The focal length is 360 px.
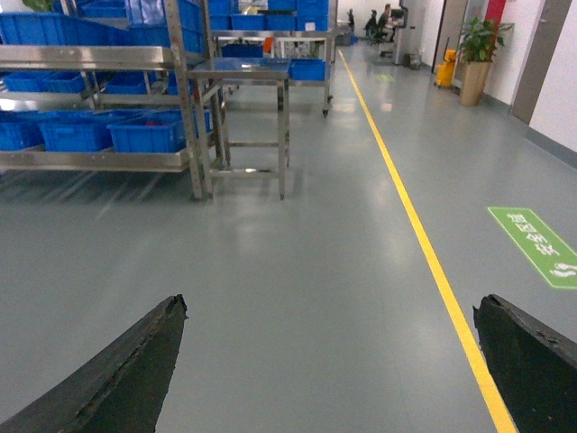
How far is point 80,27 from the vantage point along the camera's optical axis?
1.916 metres

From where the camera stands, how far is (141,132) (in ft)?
6.599

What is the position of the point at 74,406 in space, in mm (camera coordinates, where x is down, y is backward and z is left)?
(31, -61, 37)

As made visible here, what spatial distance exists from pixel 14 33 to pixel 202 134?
101.7cm

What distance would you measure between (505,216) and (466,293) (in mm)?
893

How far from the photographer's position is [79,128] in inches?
80.90

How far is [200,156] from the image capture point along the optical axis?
2307 millimetres

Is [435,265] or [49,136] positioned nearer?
[435,265]

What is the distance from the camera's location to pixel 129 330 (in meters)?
0.081

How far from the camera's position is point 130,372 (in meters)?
0.071

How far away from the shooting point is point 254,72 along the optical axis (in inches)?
76.64

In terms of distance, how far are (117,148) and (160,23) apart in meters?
0.792

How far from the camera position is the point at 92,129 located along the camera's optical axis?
2.055m

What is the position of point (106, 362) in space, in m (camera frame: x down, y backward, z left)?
(0.027, -0.072, 0.037)

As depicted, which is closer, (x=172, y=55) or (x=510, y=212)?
(x=172, y=55)

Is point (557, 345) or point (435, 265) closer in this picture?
point (557, 345)

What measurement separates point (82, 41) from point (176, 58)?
1.761 ft
